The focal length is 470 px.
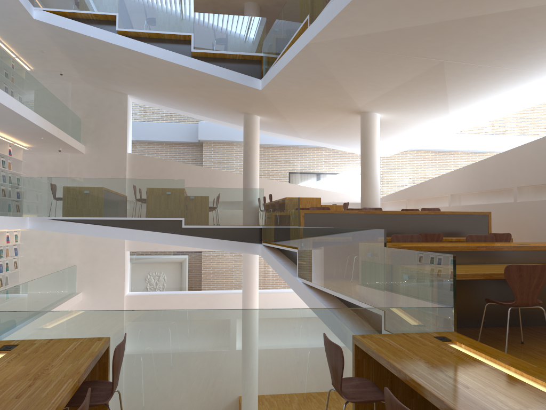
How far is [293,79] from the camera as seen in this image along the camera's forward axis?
8.66m

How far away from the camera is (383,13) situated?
5.51 m

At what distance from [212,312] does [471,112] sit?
8144 millimetres

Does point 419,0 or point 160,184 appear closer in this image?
point 419,0

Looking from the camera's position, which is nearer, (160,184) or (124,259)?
(160,184)

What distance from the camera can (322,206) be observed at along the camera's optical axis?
10.1 meters

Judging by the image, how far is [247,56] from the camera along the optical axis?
9.93 m

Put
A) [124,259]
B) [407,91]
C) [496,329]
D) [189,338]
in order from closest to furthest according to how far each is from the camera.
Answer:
[189,338] < [496,329] < [407,91] < [124,259]

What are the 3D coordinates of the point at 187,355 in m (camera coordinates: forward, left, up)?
(3.23, 0.58, -1.03)

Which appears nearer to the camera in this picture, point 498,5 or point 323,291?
point 498,5

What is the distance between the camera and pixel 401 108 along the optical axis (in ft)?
32.2

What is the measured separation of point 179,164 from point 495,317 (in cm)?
1078

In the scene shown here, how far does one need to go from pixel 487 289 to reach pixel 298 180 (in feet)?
33.9

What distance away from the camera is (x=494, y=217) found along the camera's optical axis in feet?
29.1

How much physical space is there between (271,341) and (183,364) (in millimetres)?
615

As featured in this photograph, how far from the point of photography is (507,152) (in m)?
8.50

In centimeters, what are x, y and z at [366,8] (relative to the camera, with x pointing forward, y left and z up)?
(539, -107, 223)

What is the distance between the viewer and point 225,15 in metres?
9.77

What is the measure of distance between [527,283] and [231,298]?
11090 mm

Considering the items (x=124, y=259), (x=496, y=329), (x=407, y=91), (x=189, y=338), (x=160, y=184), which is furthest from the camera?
(x=124, y=259)

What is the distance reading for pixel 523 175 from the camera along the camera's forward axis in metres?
8.09

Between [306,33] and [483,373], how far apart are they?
5491 mm

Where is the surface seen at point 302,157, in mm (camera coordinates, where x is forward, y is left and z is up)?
(14742, -923, 1471)
